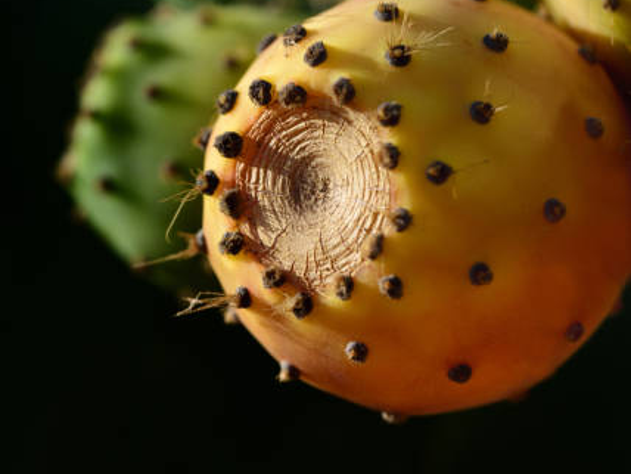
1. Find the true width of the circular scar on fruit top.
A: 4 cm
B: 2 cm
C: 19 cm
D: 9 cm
B
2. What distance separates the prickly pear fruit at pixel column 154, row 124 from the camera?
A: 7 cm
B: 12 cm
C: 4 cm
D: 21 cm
D
